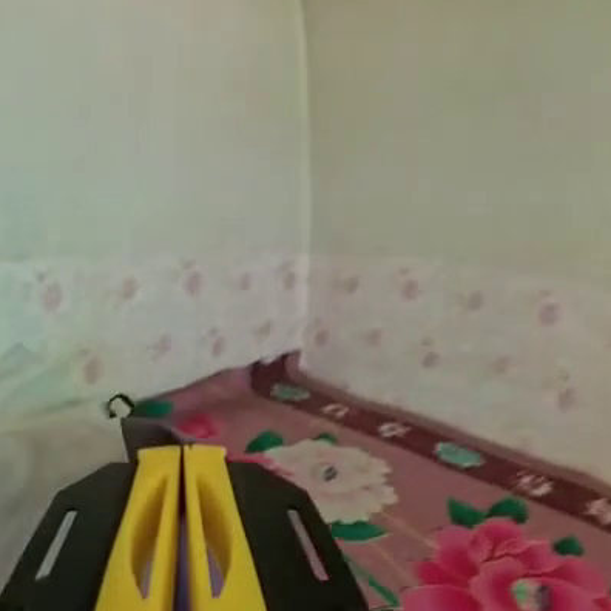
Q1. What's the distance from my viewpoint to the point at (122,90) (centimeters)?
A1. about 149.6 cm

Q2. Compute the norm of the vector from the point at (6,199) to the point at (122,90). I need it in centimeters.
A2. about 61.3 cm

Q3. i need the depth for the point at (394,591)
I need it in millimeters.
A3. about 855 mm

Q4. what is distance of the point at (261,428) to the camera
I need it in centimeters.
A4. about 167.8 cm

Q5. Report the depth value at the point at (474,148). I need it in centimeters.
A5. about 180.3 cm

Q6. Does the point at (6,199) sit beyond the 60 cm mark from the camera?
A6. yes

